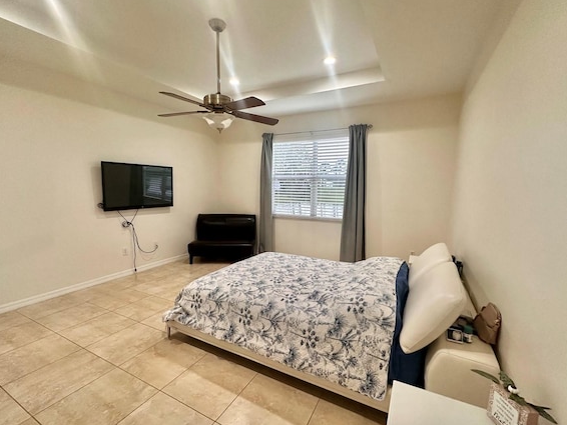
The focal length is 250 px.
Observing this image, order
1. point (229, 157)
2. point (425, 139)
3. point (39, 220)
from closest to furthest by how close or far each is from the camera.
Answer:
point (39, 220), point (425, 139), point (229, 157)

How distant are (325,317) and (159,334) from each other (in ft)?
5.44

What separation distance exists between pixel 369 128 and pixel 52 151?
162 inches

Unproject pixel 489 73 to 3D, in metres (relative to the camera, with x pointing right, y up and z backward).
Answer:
(1.57, 1.06, -1.92)

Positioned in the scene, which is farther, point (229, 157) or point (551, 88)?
point (229, 157)

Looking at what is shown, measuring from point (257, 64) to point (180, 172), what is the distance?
2464 mm

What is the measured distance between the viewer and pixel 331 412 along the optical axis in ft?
5.08

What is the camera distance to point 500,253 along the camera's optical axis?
1.39 m

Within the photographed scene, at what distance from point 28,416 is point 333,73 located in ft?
13.2

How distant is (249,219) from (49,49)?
3251 millimetres

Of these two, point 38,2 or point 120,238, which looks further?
point 120,238

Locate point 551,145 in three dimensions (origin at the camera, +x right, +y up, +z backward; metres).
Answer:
(1.04, 0.26, -0.96)

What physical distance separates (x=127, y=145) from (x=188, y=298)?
2778mm

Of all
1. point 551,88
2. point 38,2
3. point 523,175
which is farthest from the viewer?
point 38,2

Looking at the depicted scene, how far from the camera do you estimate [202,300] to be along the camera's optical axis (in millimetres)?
2065

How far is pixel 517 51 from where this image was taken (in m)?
1.39

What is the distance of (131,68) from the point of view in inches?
115

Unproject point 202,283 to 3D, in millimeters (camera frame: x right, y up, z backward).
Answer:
(-707, -631, -2178)

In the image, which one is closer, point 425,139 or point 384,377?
point 384,377

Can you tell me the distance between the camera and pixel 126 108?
3.69 m

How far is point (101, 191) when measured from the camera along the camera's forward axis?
3477 millimetres

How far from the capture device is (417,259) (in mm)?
2445

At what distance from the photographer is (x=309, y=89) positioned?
3.35m
